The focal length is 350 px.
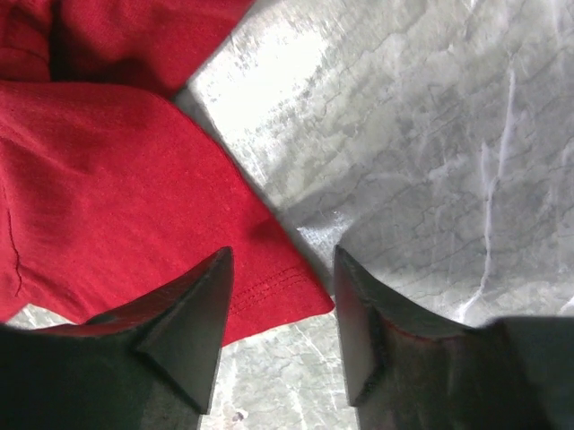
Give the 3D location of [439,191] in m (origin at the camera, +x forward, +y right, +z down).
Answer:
(0.123, 0.051, -0.008)

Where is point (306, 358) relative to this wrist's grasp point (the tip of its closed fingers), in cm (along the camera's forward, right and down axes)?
(4.0, 1.2, 6.0)

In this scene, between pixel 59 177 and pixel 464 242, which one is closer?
pixel 464 242

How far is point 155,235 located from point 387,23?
144mm

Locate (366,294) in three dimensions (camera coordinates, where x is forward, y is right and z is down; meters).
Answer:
(0.094, 0.019, 0.022)

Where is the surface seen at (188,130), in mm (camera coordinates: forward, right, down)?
(144, -43, -34)

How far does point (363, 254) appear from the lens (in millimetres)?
146

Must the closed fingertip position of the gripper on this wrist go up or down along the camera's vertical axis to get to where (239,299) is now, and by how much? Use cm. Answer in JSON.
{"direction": "down", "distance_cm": 2.6}

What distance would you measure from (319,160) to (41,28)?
0.10 metres

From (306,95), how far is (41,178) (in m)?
0.13

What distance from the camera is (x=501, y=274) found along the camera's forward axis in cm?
12.9

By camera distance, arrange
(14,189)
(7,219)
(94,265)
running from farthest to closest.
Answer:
(94,265) → (7,219) → (14,189)

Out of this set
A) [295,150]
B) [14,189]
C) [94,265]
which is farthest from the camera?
[94,265]

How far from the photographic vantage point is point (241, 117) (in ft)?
0.45

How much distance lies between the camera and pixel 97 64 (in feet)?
0.38

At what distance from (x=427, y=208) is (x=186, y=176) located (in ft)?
0.34

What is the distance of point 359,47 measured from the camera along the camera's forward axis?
111mm

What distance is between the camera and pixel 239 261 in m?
0.17

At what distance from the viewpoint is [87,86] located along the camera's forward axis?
0.12 metres

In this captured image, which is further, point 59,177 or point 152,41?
point 59,177

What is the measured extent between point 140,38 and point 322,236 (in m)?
0.10

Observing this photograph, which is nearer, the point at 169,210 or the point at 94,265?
the point at 169,210

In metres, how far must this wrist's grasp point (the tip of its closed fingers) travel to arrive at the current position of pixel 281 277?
0.02

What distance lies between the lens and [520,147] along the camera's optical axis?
0.355 feet

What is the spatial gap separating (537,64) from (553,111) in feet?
0.05

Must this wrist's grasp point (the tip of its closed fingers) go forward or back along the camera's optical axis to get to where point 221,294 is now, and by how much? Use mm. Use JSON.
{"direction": "back", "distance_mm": 22}

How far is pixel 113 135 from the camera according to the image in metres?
0.14
